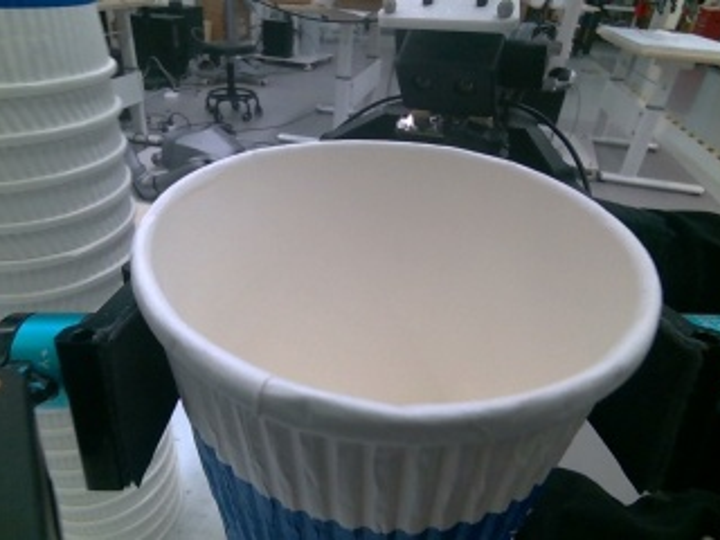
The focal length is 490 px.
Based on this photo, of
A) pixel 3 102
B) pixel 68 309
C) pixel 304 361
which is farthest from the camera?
pixel 68 309

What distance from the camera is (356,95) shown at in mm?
2905

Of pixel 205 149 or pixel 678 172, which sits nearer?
pixel 205 149

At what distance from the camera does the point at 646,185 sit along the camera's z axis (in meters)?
2.676

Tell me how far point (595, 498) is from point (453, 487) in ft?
1.340

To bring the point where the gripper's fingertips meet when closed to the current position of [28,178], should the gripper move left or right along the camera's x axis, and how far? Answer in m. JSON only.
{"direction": "left", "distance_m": 0.112}

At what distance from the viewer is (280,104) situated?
3449 mm

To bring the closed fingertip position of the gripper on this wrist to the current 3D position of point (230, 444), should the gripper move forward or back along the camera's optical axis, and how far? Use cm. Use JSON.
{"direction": "back", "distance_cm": 5.1}

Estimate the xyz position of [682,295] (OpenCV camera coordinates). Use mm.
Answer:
(218, 18, 346)

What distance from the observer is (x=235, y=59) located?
9.810 ft

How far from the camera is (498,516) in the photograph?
0.221 ft

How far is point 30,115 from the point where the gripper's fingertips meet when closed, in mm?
125

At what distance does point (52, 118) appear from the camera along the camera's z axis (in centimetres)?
15.2

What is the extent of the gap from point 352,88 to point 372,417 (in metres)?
2.929

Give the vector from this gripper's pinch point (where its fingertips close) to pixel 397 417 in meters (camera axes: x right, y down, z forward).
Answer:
(0.003, 0.008, -0.063)

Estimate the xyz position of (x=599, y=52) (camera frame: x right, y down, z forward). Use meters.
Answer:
(1.639, -1.495, 3.463)

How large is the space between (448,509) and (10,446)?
0.052 meters

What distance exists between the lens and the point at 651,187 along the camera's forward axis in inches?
105.88

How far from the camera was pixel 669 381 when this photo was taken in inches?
2.85

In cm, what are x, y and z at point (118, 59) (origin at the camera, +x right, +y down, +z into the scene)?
(-126.2, -109.7, 244.2)

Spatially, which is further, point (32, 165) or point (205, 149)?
point (205, 149)

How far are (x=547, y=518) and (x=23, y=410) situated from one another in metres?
0.412

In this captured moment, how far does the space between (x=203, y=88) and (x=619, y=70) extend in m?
2.761

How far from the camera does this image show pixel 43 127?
0.151 metres

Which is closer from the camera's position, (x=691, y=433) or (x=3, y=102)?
(x=691, y=433)

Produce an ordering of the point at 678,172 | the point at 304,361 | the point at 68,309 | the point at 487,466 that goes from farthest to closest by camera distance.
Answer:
the point at 678,172, the point at 68,309, the point at 304,361, the point at 487,466

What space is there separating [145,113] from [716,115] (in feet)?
11.730
